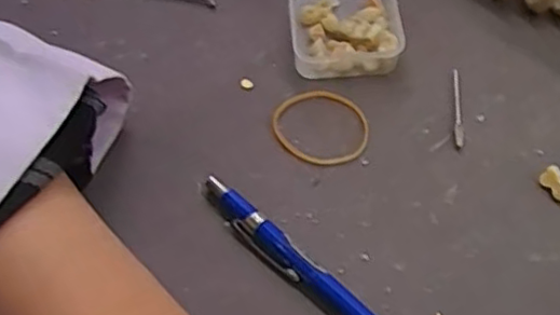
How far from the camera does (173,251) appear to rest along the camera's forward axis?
0.930 ft

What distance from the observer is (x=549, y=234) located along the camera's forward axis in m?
0.287

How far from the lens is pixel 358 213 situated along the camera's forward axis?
0.956 ft

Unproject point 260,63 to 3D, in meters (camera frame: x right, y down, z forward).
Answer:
(-0.009, -0.047, 0.338)

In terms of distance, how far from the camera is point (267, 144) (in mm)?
311

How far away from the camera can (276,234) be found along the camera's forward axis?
0.279 meters

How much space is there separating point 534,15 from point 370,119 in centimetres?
11.8

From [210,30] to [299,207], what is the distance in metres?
0.114

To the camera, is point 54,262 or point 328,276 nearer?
point 54,262

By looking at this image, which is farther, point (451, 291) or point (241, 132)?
point (241, 132)

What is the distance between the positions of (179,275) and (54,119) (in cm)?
7.9

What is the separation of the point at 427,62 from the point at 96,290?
19.9cm

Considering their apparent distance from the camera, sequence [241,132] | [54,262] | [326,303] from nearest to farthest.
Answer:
[54,262] < [326,303] < [241,132]

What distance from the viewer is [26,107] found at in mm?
248

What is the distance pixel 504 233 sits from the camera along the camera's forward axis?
0.289 m

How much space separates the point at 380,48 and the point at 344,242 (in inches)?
4.01

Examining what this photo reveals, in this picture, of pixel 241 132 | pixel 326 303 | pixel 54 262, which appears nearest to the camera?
pixel 54 262

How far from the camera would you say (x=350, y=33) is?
0.336 metres

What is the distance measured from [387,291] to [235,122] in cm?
10.6

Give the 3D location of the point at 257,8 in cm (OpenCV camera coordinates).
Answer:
(-1.1, -8.0, 36.2)

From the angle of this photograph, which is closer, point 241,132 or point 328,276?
point 328,276

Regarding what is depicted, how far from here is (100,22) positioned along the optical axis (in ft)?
1.179

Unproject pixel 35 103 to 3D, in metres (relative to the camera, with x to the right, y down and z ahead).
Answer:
(-0.086, -0.019, 0.249)
